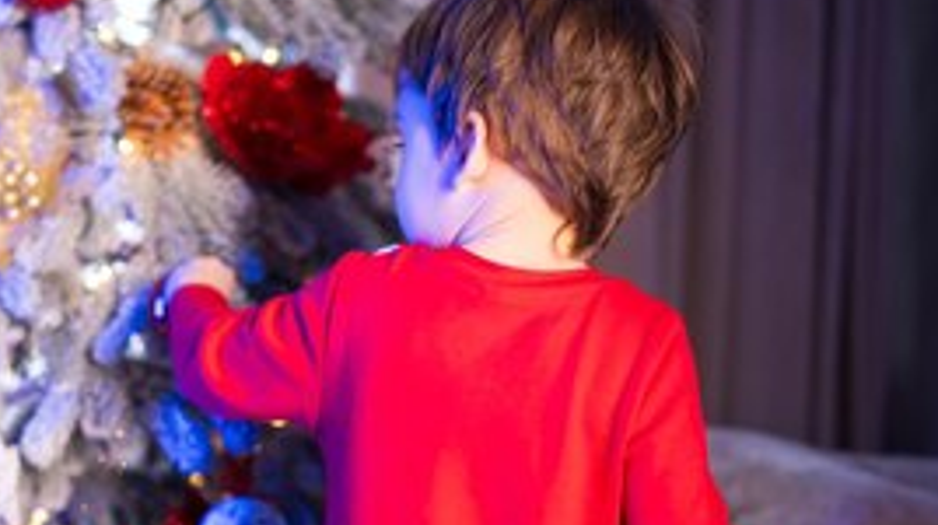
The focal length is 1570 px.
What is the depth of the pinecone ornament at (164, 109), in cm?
152.1
